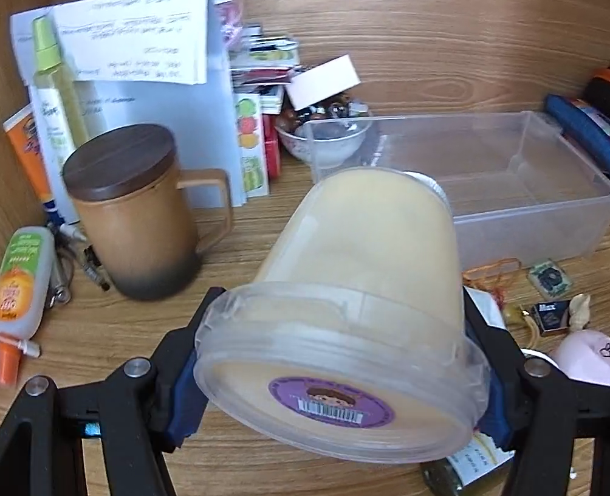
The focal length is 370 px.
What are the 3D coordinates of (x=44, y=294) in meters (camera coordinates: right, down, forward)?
(-0.220, 0.047, 0.257)

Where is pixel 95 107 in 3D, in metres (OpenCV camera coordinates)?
(-0.199, -0.122, 0.290)

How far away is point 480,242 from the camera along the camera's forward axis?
0.805 ft

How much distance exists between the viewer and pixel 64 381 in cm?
22.5

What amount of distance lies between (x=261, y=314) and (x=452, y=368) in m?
0.04

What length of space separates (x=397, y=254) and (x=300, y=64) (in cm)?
37.4

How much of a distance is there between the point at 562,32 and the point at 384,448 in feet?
1.80

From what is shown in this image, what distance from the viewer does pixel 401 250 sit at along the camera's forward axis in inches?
3.59

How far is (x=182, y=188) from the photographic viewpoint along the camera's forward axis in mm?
248

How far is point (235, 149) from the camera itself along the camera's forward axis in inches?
13.02

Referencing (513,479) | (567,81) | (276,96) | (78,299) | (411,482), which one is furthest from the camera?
(567,81)

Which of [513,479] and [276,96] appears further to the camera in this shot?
[276,96]

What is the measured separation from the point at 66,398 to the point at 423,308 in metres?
0.09

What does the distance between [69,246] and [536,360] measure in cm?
38.2

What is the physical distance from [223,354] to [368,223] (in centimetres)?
5.0

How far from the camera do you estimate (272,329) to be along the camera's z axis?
7.0cm

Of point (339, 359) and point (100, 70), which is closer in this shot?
point (339, 359)

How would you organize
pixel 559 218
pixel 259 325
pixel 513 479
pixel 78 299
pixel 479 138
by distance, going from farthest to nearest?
pixel 479 138 > pixel 78 299 > pixel 559 218 > pixel 259 325 > pixel 513 479

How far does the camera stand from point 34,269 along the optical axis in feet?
0.85

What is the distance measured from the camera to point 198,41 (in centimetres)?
21.6

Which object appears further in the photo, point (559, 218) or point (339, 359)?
point (559, 218)

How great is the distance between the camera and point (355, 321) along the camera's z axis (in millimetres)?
69

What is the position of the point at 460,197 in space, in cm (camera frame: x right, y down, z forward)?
(16.0, -5.0, 35.9)
